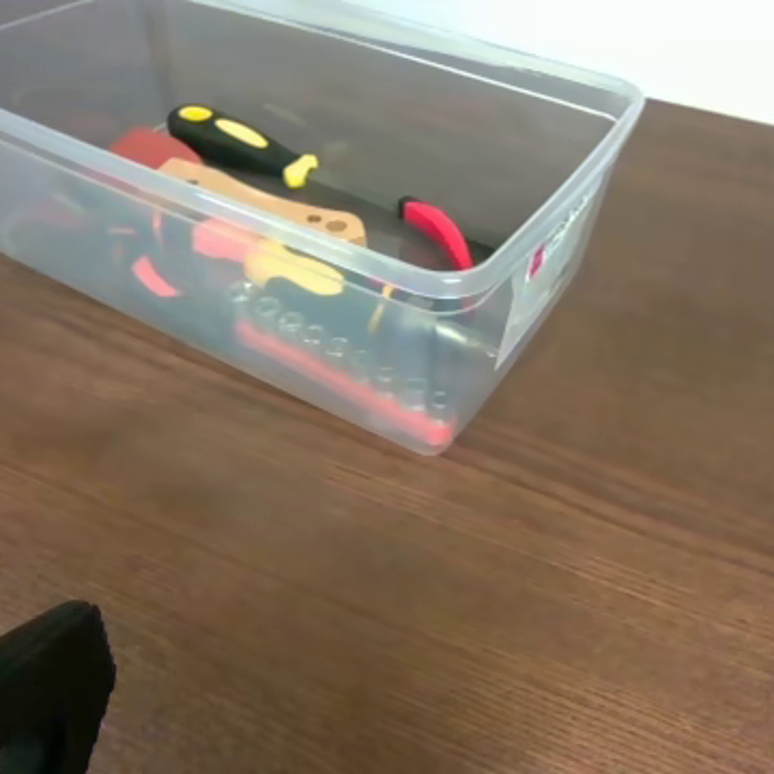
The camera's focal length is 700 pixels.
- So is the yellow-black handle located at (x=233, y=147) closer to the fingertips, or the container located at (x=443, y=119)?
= container
